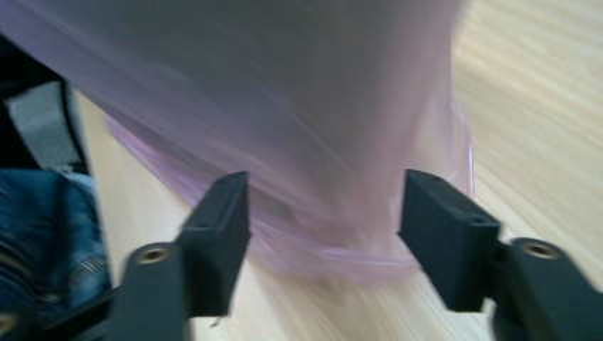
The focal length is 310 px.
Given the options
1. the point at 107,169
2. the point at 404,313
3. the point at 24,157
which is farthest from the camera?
the point at 24,157

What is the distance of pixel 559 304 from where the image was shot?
0.051m

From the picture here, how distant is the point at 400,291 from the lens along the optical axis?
0.179m

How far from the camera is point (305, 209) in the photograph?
0.684 ft

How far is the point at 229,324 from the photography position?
17.9 centimetres

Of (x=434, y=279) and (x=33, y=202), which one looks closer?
(x=434, y=279)

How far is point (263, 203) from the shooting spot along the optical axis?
20.8cm

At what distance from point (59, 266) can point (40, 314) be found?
0.117ft

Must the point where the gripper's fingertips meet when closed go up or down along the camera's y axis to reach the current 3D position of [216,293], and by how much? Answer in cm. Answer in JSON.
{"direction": "down", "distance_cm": 2.2}

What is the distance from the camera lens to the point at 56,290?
0.222m

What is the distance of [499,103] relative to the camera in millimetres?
258

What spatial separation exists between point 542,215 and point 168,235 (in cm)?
25.0

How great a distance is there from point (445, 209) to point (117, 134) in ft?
0.985

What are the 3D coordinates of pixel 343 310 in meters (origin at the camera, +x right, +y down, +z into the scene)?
(0.024, 0.080, 0.177)

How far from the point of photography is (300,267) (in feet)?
0.636

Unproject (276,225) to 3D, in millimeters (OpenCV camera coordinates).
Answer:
(-16, 37, 208)

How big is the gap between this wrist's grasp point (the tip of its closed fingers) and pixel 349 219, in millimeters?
102

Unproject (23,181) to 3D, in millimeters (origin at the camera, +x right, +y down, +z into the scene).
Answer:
(-248, 10, 275)

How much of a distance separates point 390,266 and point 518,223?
0.087 metres

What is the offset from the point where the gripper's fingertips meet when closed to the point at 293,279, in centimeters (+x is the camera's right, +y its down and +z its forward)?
(-1.3, 6.1, 7.8)

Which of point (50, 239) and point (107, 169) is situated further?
point (107, 169)

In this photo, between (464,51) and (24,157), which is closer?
(464,51)

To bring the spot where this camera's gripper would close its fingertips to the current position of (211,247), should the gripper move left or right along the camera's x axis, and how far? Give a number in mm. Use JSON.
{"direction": "left", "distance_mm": 29}

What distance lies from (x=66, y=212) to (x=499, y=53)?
1.405ft

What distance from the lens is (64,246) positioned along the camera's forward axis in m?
0.244

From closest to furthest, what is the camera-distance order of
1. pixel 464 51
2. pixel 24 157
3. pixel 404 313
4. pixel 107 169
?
pixel 404 313 < pixel 107 169 < pixel 464 51 < pixel 24 157

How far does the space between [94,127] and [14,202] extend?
9.7 cm
